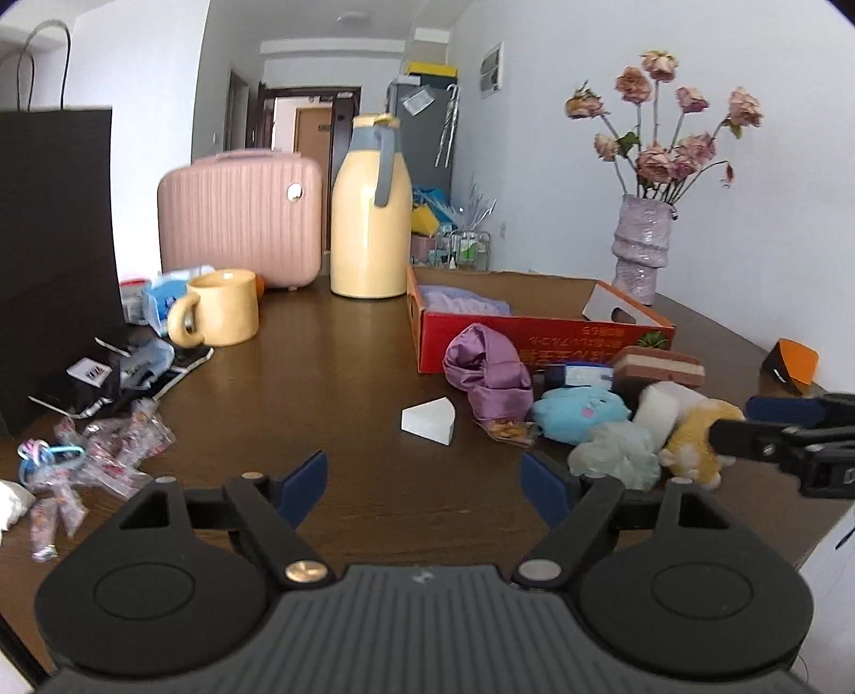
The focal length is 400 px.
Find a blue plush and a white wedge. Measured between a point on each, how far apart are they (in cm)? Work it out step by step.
Blue plush: pixel (580, 413), depth ≈ 31.3 cm
White wedge: pixel (429, 419), depth ≈ 32.1 cm
Gap across the image ≈ 12.6 cm
Depth gap = 32.1 − 31.3 = 0.8 cm
Straight-line distance = √(gap across the image² + depth gap²) = √(12.6² + 0.8²) = 12.6 cm
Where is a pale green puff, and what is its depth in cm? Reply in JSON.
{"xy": [614, 457], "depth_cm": 24.9}
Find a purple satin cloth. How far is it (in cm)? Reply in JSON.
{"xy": [488, 370], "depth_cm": 33.2}
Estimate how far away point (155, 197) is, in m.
2.202
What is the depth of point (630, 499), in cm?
8.4
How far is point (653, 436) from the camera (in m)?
0.281
